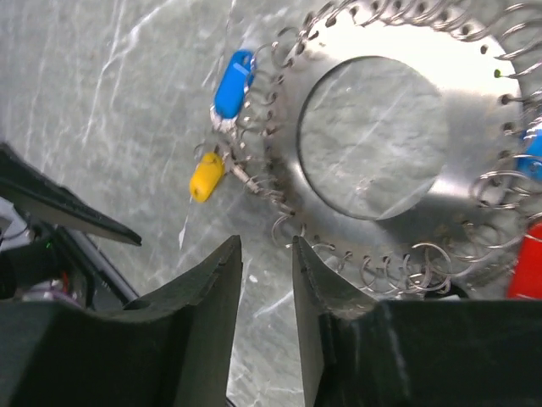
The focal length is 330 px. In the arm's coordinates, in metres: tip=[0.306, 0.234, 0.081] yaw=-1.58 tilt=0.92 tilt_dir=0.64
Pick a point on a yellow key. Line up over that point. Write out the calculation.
Yellow key: at (209, 171)
Going straight down, the gripper lands at: (337, 216)
Offset right in the image ~ -0.107 m
Offset up in the image ~ 0.021 m
Image right, in the arm's axes = (cos(yaw), sin(yaw)) = (cos(-1.58), sin(-1.58)) = (-0.009, -1.000)
Image up, in the arm's axes = (-sin(yaw), cos(yaw)) = (1.000, -0.009)
Move = offset right * image right + offset up * image up = -0.107 * (-0.009, -1.000) + 0.021 * (1.000, -0.009) = (0.022, 0.107) m
New position = tip + move = (0.306, 0.234) + (0.022, 0.107) = (0.328, 0.341) m
Length of the move = sqrt(0.022**2 + 0.107**2) = 0.109 m
Lined up to begin with (within 0.02 m)? 0.109 >= 0.02, so no
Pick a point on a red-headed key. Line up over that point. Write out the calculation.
Red-headed key: at (526, 286)
Going straight down, the gripper lands at: (337, 216)
Offset right in the image ~ 0.094 m
Offset up in the image ~ -0.018 m
Image right, in the arm's axes = (cos(yaw), sin(yaw)) = (cos(-1.58), sin(-1.58)) = (-0.009, -1.000)
Image up, in the arm's axes = (-sin(yaw), cos(yaw)) = (1.000, -0.009)
Move = offset right * image right + offset up * image up = 0.094 * (-0.009, -1.000) + (-0.018) * (1.000, -0.009) = (-0.019, -0.094) m
New position = tip + move = (0.306, 0.234) + (-0.019, -0.094) = (0.287, 0.140) m
Length of the move = sqrt((-0.019)**2 + (-0.094)**2) = 0.096 m
Lined up to begin with (within 0.02 m)? 0.096 >= 0.02, so no
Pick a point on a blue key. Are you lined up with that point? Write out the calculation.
Blue key: at (229, 97)
Going straight down, the gripper lands at: (337, 216)
Offset right in the image ~ -0.083 m
Offset up in the image ~ 0.073 m
Image right, in the arm's axes = (cos(yaw), sin(yaw)) = (cos(-1.58), sin(-1.58)) = (-0.009, -1.000)
Image up, in the arm's axes = (-sin(yaw), cos(yaw)) = (1.000, -0.009)
Move = offset right * image right + offset up * image up = -0.083 * (-0.009, -1.000) + 0.073 * (1.000, -0.009) = (0.074, 0.082) m
New position = tip + move = (0.306, 0.234) + (0.074, 0.082) = (0.380, 0.316) m
Length of the move = sqrt(0.074**2 + 0.082**2) = 0.110 m
Lined up (within 0.02 m)? 0.110 >= 0.02, so no
